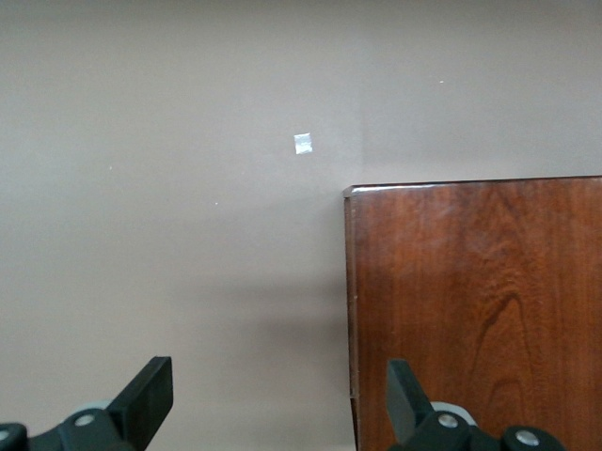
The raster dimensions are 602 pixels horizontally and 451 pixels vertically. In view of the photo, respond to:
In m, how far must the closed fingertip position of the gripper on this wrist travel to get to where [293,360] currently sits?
0.456

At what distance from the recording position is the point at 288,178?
1.873ft

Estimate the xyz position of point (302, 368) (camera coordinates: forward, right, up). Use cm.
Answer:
(59.4, -0.3, -22.8)

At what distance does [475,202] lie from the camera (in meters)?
0.355

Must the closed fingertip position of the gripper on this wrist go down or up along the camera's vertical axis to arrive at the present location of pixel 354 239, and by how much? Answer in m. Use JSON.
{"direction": "up", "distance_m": 0.053}

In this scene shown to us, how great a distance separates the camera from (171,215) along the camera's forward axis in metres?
0.586

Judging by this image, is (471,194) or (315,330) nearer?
(471,194)

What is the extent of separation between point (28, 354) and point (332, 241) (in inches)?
21.89

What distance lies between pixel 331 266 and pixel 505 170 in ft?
0.995

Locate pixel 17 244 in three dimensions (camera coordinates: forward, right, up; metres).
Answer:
(0.606, -0.481, -0.026)

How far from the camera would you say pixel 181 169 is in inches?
22.80

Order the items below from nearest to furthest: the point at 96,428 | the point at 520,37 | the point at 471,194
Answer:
the point at 96,428 → the point at 471,194 → the point at 520,37

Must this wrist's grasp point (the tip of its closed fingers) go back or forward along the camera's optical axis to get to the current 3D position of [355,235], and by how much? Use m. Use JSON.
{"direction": "forward", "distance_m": 0.201}

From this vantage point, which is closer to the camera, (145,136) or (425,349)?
(425,349)

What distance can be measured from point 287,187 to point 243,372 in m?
0.313

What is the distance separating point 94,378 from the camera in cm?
61.7

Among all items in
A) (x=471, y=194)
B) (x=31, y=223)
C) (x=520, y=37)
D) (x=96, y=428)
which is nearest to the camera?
(x=96, y=428)

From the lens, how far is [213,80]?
1.854 feet

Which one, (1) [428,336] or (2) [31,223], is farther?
(2) [31,223]

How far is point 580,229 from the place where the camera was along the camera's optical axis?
35.2cm

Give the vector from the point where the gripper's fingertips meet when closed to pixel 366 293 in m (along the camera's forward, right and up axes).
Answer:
(0.204, 0.073, -0.003)

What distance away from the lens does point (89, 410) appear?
11.3cm

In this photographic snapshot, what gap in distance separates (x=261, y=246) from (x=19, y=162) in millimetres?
424

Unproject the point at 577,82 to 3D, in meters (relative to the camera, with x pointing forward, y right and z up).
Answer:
(0.535, 0.404, 0.218)

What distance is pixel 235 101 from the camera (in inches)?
22.27

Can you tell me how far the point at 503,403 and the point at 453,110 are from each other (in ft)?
1.317

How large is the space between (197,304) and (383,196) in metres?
0.380
